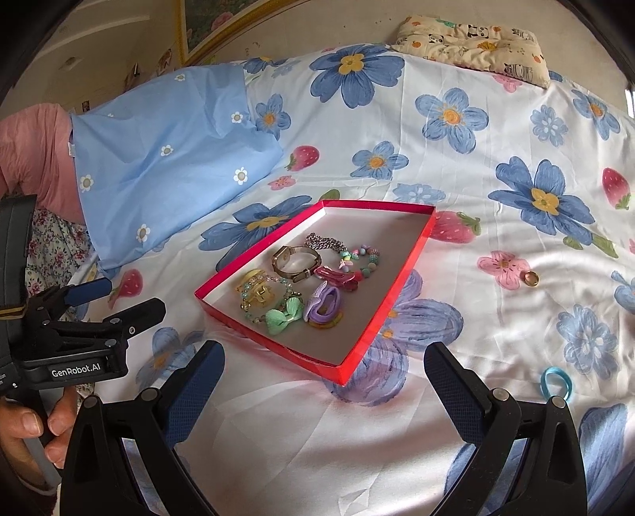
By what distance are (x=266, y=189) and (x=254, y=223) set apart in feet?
0.719

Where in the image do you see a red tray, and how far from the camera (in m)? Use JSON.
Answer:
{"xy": [391, 294], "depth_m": 0.210}

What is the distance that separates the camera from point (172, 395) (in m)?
0.062

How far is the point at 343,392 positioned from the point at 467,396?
4.79 inches

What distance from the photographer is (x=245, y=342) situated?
0.214 meters

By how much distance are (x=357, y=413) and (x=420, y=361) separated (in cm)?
7.1

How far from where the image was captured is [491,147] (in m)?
0.418

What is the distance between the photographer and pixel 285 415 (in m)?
0.152

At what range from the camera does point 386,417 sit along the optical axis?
14.6 centimetres

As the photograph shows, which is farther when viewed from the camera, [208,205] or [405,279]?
[208,205]

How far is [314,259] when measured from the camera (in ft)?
1.071

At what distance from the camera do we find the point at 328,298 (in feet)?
0.812

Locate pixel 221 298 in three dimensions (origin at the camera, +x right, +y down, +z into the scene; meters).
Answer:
(-0.130, 0.034, 0.294)

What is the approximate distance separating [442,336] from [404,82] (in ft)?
1.938

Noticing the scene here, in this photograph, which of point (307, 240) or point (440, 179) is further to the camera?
point (440, 179)

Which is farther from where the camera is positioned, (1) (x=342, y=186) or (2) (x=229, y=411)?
(1) (x=342, y=186)

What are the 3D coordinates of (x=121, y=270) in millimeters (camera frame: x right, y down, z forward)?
(-456, -4, 417)

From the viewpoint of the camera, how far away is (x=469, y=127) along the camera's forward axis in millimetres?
427
